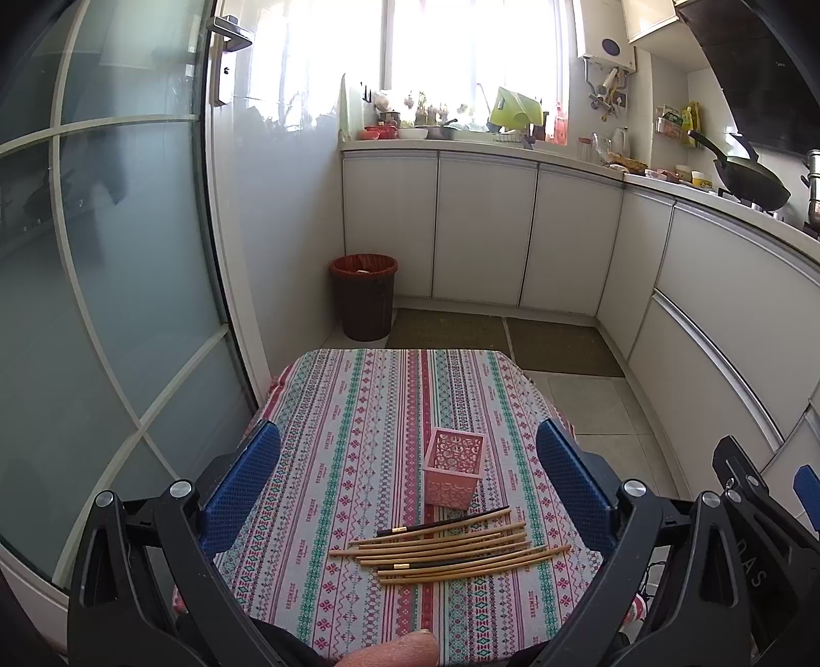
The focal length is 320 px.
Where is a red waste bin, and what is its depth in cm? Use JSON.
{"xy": [363, 278], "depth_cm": 113.4}
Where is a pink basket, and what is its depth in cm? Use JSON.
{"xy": [454, 459], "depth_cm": 46.3}
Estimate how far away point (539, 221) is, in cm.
118.8
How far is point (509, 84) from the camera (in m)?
1.332
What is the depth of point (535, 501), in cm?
42.7
